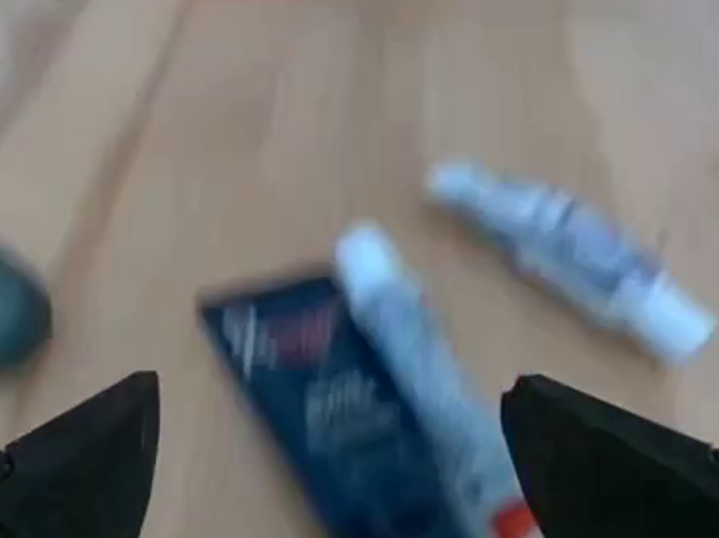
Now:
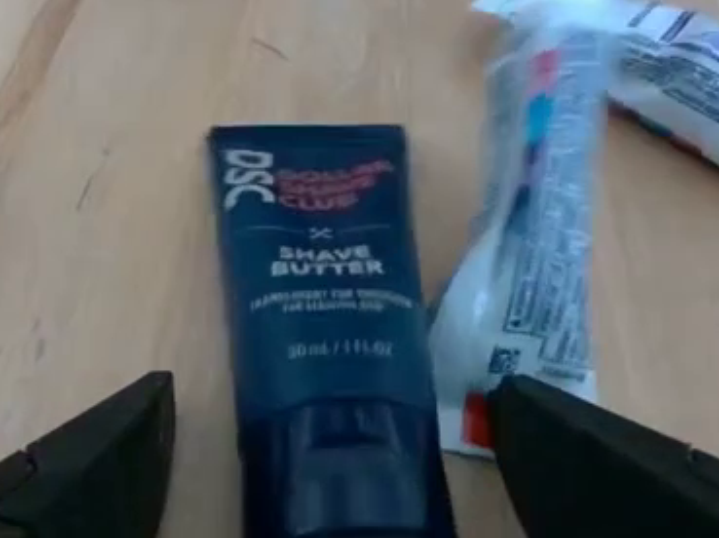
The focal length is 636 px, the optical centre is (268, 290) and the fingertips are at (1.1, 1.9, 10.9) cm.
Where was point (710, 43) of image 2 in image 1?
[582, 236]
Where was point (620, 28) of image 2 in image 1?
[528, 216]
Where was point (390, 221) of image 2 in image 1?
[364, 352]
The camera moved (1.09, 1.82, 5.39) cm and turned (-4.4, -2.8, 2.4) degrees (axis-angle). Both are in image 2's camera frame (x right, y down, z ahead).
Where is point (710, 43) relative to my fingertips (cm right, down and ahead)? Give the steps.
In image 1: (582, 236)
Lens distortion: small
Corrected for the turn = (582, 236) rotated by (4.4, 2.8, -2.4) degrees = (622, 170)
Disparity in y = 170 − 43 = 127 px
Pixels from centre = 170 − 290 = -120 px
Depth = (focal length × move down − pixels from centre × move ahead) / disparity = (636 × 1.82 − (-120) × 5.39) / 127 = (1157.52 − (-646.8)) / 127 = 1804.32 / 127 = 14.2 cm
Right of the camera ≈ 10.0 cm
Down from the camera ≈ -5.6 cm
Offset = (right, down, depth) − fingertips = (10.0, -5.6, 14.2) − (1.1, 1.9, 10.9) = (8.9, -7.5, 3.3) cm
Between the fingers? no
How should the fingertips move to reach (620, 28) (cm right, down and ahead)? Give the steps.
In image 1: (528, 216)
Lens distortion: small
Corrected for the turn = (528, 216) rotated by (4.4, 2.8, -2.4) degrees = (564, 152)
Disparity in y = 152 − 28 = 124 px
Pixels from centre = 152 − 290 = -138 px
Depth = (focal length × move down − pixels from centre × move ahead) / disparity = (636 × 1.82 − (-138) × 5.39) / 124 = (1157.52 − (-743.82)) / 124 = 1901.34 / 124 = 15.3 cm
Right of the camera ≈ 8.6 cm
Down from the camera ≈ -6.4 cm
Offset = (right, down, depth) − fingertips = (8.6, -6.4, 15.3) − (1.1, 1.9, 10.9) = (7.5, -8.3, 4.4) cm
Between the fingers? no
